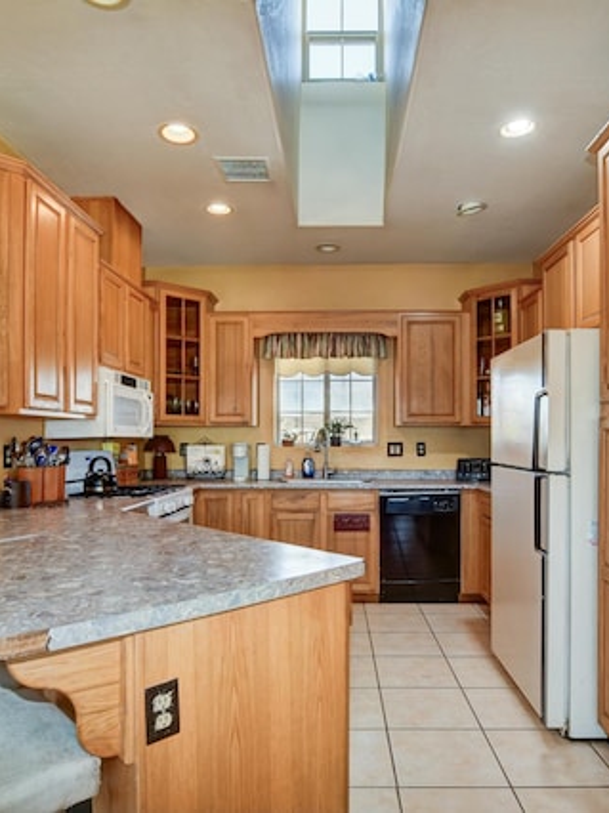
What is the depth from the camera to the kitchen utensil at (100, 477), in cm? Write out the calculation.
Opposite edges: (100, 454), (100, 494)
Real span parallel to the image plane ≈ 25.6 cm
Span in pixels = 494 - 454 = 40 px
Focal length ≈ 540 px
Distance from the camera = focal length · real span / span in pixels = 540 · 25.6 / 40 = 345.6 cm
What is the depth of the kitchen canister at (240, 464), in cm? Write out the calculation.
Opposite edges: (240, 442), (241, 482)
Real span parallel to the image plane ≈ 33.8 cm
Span in pixels = √((241 - 240)² + (482 - 442)²) = 40 px
Distance from the camera = focal length · real span / span in pixels = 540 · 33.8 / 40 = 456.3 cm
